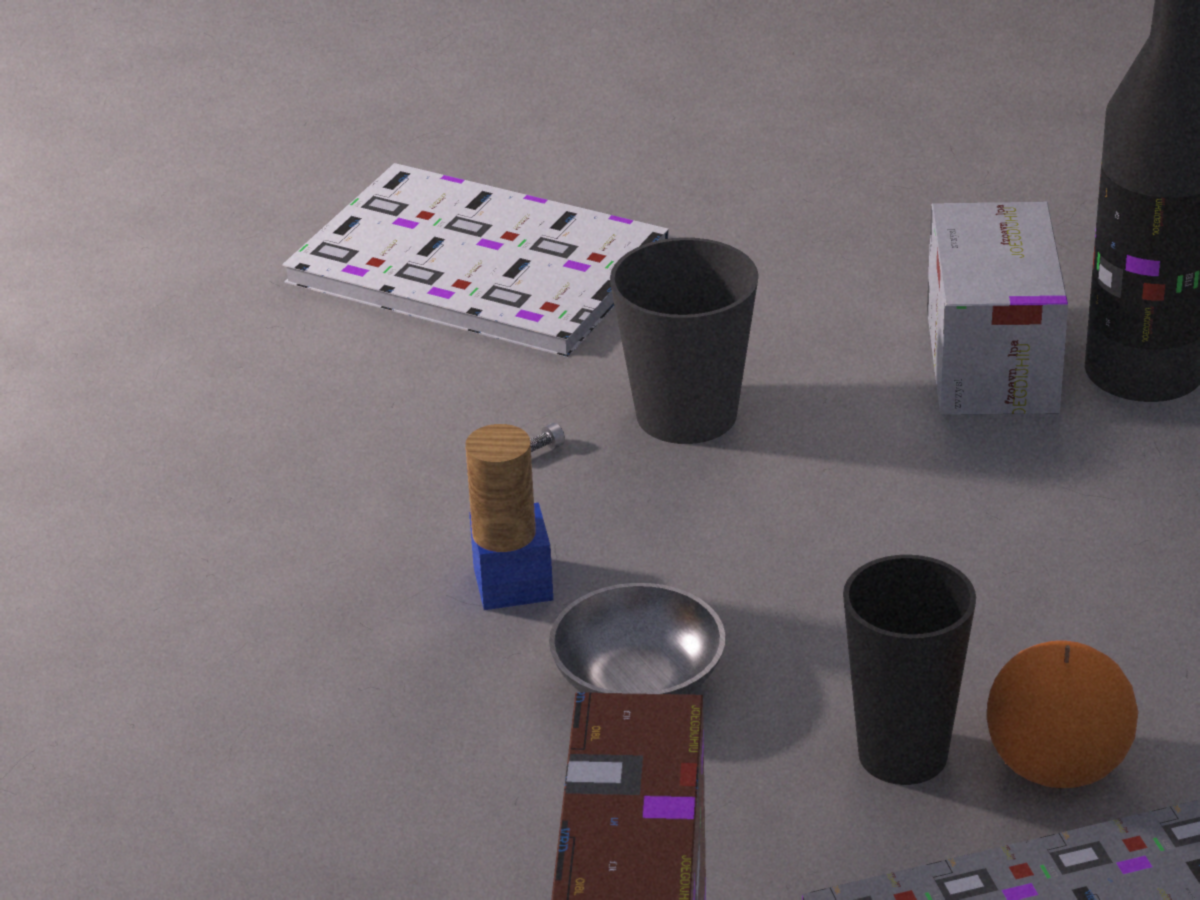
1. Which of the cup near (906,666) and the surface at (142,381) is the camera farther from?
The surface at (142,381)
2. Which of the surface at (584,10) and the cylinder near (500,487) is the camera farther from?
The surface at (584,10)
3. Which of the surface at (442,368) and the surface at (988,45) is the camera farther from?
The surface at (988,45)
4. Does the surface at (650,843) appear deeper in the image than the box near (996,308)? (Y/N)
N
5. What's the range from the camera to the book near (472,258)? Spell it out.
One hundred eighty-nine centimetres
